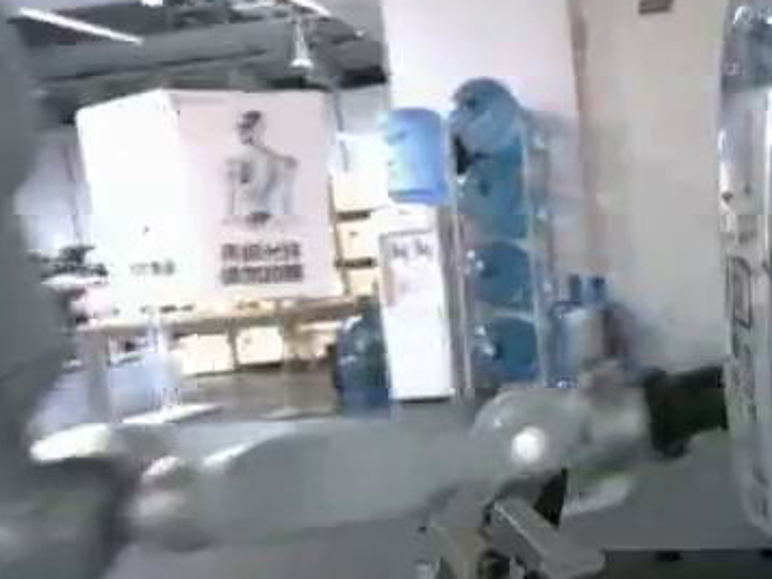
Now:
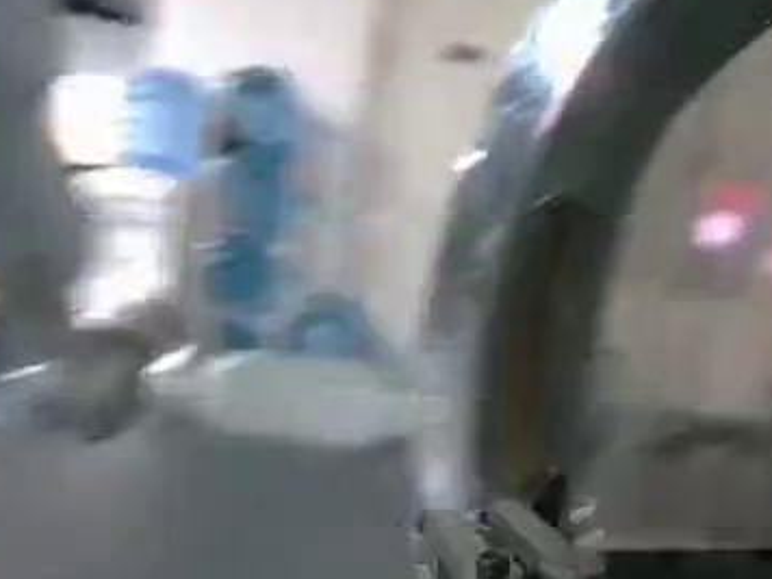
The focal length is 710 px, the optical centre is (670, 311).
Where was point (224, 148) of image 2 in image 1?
[460, 166]
